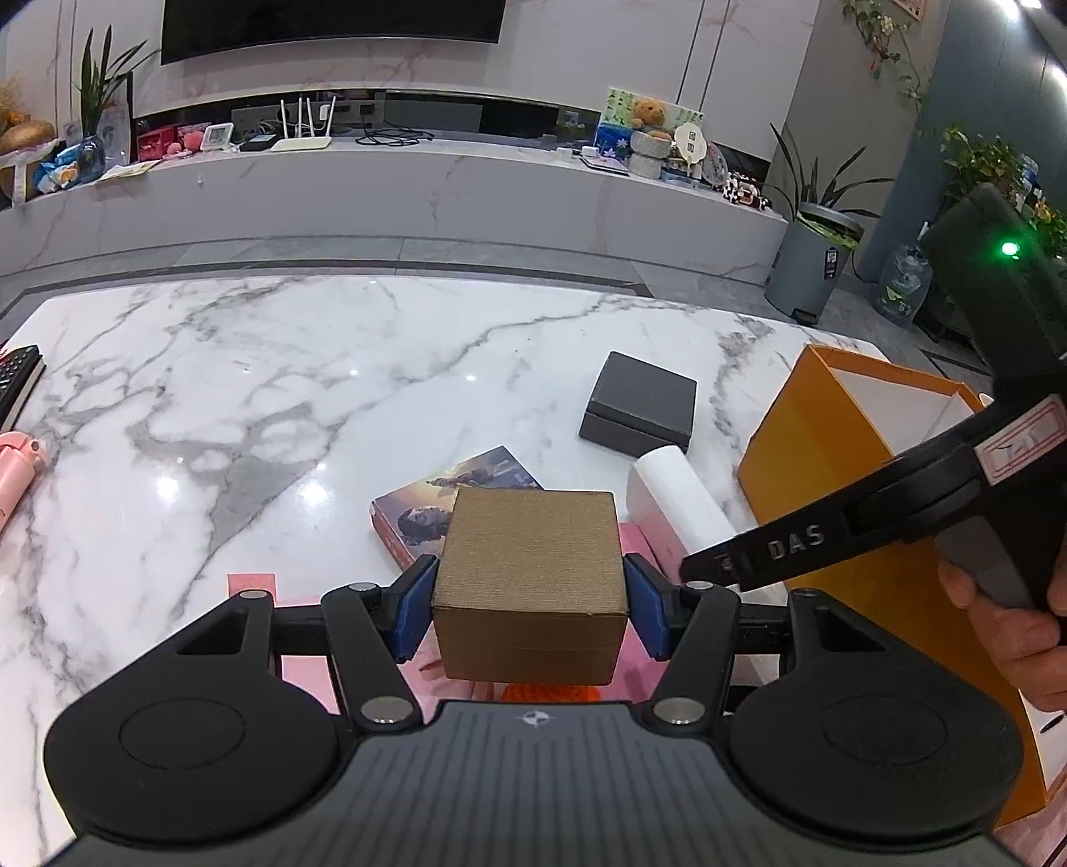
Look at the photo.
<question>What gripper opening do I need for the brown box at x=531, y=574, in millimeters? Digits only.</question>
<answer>49</answer>
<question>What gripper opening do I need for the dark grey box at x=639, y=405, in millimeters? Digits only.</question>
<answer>72</answer>
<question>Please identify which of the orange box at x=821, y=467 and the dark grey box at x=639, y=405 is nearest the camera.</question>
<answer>orange box</answer>
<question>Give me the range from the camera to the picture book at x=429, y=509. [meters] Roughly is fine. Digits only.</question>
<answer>0.25</answer>
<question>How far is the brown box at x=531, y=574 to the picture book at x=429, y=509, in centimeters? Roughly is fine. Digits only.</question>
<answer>13</answer>
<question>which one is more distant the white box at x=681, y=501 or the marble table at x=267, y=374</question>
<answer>marble table</answer>
